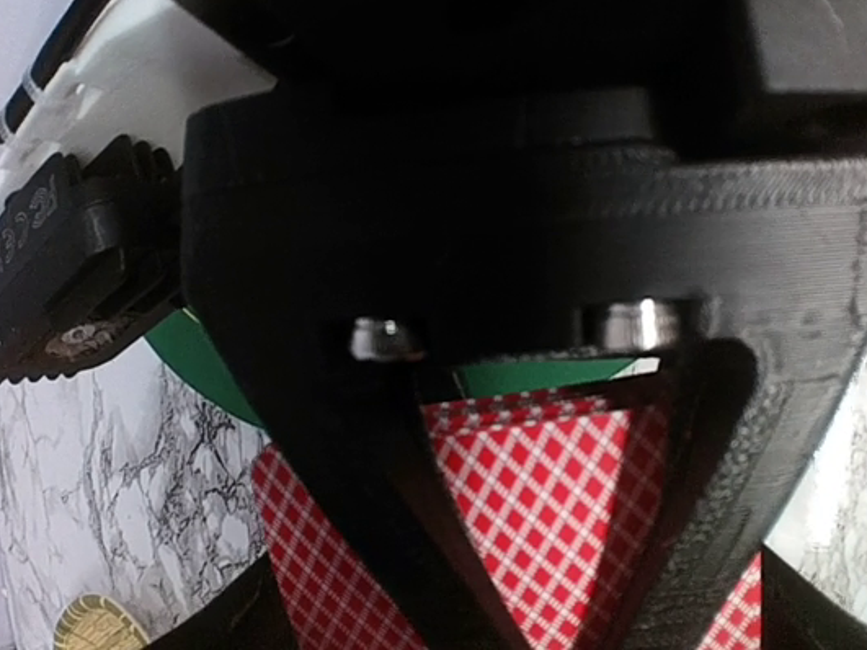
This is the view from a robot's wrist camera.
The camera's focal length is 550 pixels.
For the jaws to reach the red-checked card at pixel (533, 511), they need to travel 2 millimetres right, 36 millimetres up and 20 millimetres back.
